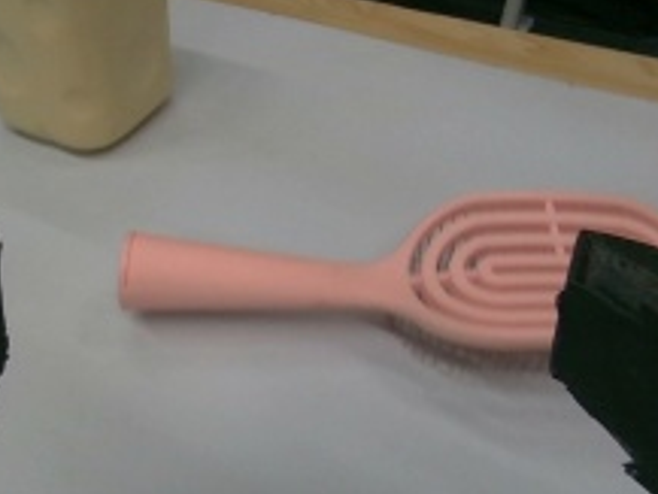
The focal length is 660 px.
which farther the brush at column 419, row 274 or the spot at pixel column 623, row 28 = spot at pixel column 623, row 28
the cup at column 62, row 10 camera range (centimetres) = 27.3
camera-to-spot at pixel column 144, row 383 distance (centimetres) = 23.9
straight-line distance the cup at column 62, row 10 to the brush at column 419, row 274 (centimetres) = 19.0
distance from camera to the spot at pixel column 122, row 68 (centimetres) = 31.5
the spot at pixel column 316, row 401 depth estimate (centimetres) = 24.2
